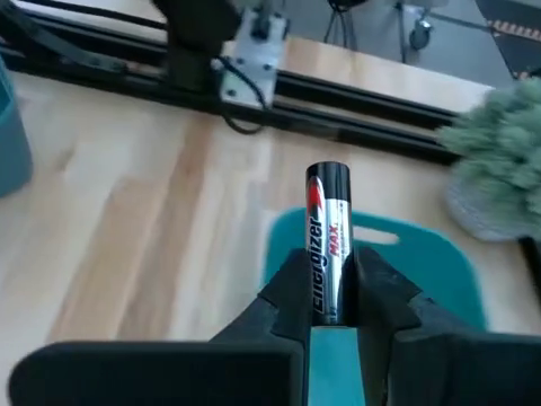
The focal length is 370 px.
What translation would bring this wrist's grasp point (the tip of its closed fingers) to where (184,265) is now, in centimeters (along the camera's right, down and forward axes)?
(-8.3, 3.0, 18.4)

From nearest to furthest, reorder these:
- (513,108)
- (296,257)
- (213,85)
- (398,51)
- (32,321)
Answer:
(296,257) < (32,321) < (513,108) < (213,85) < (398,51)

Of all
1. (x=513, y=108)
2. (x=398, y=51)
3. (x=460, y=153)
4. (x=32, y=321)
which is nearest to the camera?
(x=32, y=321)

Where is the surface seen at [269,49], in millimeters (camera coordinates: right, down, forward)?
(0, -179, 425)

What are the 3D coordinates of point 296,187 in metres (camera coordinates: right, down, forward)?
(0.026, -0.015, 0.355)

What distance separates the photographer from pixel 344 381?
263mm

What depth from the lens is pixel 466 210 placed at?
331mm

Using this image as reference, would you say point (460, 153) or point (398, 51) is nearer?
point (460, 153)

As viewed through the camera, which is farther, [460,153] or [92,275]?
[460,153]

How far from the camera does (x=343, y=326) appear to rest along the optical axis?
0.093 m

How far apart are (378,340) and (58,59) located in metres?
0.402

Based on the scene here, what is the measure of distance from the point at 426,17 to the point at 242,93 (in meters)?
2.492

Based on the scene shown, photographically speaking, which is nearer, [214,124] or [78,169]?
[78,169]

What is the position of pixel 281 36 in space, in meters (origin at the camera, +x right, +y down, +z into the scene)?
(0.013, -0.203, 0.446)

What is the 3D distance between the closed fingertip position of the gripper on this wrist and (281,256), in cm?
15.2

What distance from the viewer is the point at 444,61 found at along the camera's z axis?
6.961 feet

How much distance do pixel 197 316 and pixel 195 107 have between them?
21.5 cm

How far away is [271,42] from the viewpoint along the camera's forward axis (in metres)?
0.434

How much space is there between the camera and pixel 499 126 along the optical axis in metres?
0.285

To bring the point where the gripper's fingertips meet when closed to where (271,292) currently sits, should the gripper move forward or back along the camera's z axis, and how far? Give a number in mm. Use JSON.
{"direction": "back", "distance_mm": 32}

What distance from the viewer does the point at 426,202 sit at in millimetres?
373

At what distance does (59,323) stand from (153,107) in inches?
8.66

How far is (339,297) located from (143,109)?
33.9 centimetres

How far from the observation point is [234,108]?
37.9 centimetres

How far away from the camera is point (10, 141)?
0.262 m

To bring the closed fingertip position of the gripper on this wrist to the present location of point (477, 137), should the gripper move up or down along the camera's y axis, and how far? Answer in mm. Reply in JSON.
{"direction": "up", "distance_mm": 75}

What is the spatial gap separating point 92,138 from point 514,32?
10.106 ft
